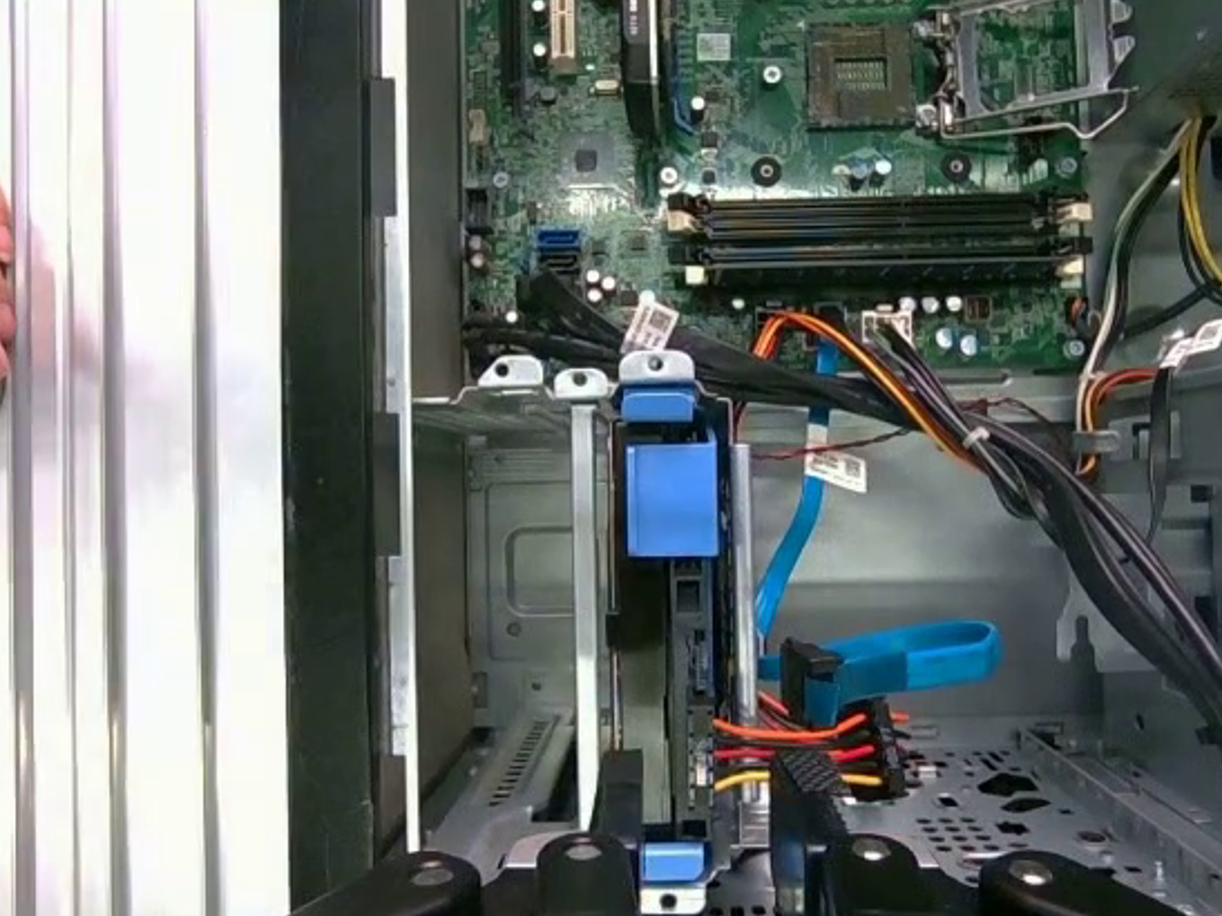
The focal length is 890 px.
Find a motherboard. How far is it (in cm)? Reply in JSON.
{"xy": [707, 83], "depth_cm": 35.5}
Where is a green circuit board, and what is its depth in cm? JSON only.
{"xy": [557, 159], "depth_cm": 35.5}
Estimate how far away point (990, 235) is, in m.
0.345
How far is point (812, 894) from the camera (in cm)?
12.2
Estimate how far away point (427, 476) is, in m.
0.296
